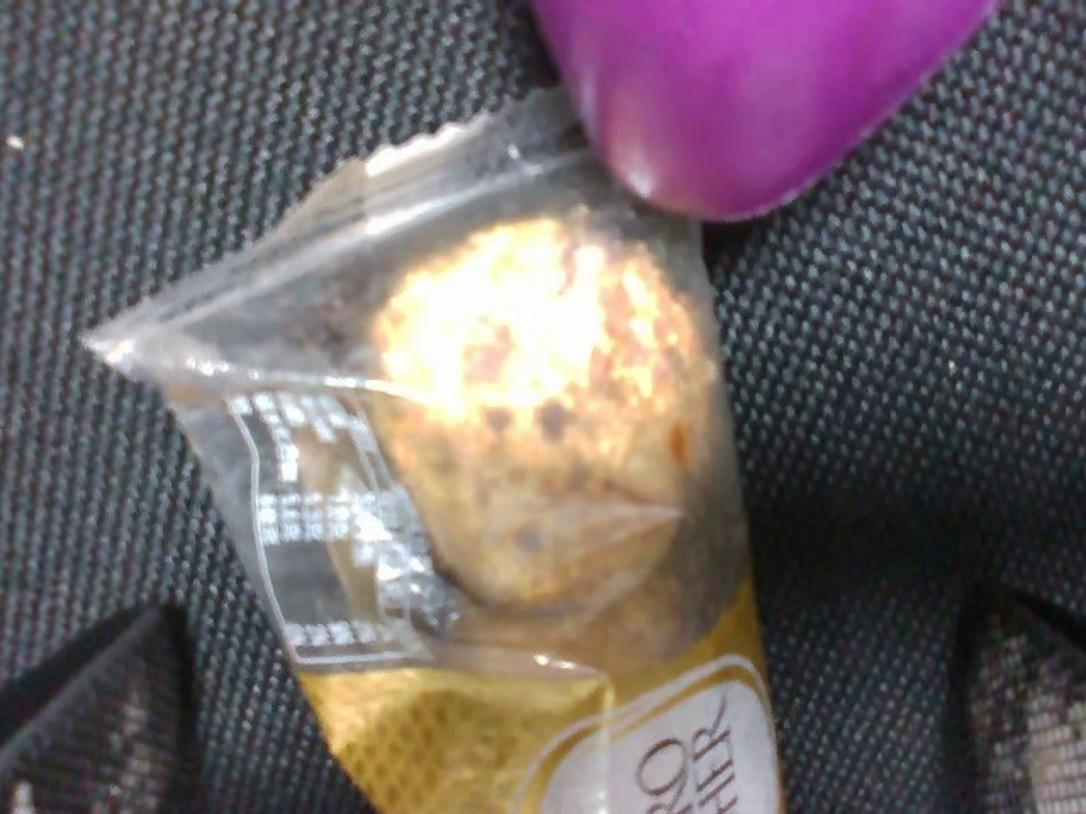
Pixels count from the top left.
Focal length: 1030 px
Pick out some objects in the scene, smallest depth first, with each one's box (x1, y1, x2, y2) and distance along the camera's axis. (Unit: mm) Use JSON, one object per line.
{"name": "purple plastic object", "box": [535, 0, 998, 220], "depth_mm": 70}
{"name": "chocolate candy package", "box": [87, 92, 784, 814], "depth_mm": 87}

